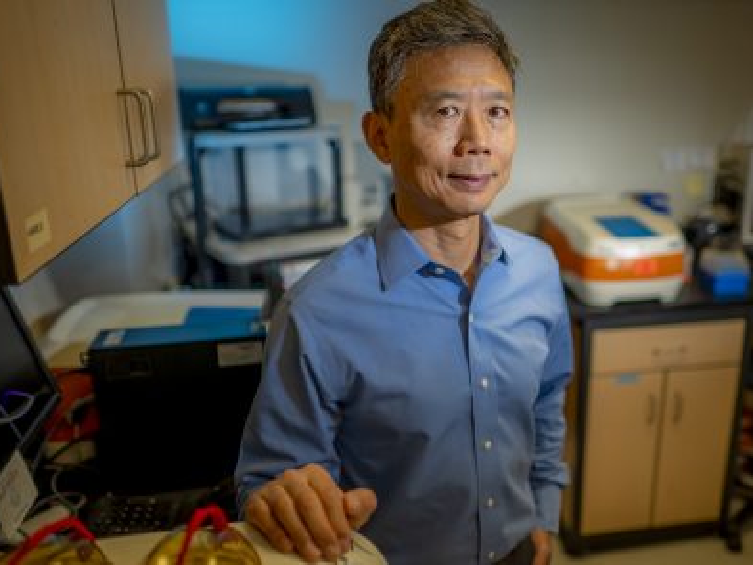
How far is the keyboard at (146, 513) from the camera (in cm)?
125.4
